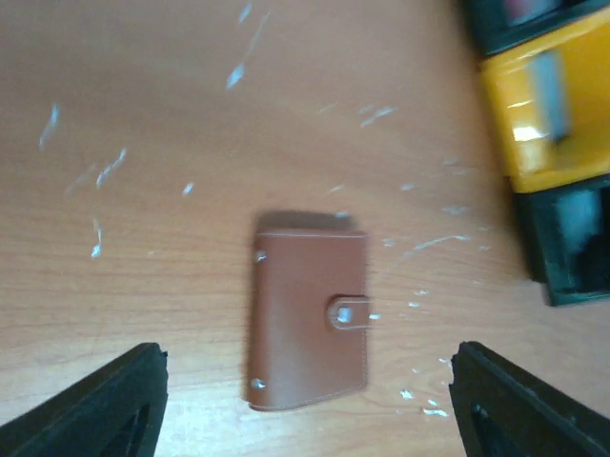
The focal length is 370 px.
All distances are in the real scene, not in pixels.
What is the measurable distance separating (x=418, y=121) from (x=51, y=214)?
0.861 ft

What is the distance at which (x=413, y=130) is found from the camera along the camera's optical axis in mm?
300

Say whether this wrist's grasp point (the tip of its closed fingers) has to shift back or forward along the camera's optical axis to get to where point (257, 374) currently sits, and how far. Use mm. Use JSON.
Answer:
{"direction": "forward", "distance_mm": 119}

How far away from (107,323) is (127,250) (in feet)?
0.121

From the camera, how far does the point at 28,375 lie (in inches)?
6.55

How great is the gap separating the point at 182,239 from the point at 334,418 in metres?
0.164

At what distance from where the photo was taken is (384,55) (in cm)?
28.3

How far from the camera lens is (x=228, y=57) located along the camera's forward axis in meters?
0.217

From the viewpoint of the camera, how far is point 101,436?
0.068m

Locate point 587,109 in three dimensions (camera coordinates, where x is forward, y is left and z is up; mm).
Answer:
(388, -300, 126)

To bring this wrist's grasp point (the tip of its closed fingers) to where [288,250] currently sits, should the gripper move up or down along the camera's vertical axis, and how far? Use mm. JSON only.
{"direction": "up", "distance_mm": 22}

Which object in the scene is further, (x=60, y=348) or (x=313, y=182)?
(x=313, y=182)

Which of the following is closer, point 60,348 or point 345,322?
point 60,348

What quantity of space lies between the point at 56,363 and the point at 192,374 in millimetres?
66

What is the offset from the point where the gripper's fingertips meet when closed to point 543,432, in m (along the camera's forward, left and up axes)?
(-0.035, -0.038, 0.002)

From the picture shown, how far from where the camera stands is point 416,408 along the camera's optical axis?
0.999ft

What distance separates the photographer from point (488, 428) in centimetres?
8.0

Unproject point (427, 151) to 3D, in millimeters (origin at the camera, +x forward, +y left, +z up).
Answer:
(309, -104, 65)

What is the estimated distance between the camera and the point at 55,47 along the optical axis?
0.565 feet

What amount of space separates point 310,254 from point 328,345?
0.189ft

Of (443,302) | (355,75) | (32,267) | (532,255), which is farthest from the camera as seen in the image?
(532,255)

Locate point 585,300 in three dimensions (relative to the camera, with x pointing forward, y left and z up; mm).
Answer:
(349, -269, -67)

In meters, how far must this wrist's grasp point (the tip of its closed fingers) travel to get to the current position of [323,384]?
0.149

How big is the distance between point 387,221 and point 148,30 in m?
0.199

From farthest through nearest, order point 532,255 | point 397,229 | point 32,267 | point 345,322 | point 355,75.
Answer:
1. point 532,255
2. point 397,229
3. point 355,75
4. point 345,322
5. point 32,267

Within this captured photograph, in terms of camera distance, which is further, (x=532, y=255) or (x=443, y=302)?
(x=532, y=255)

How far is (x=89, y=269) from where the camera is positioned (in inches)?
7.06
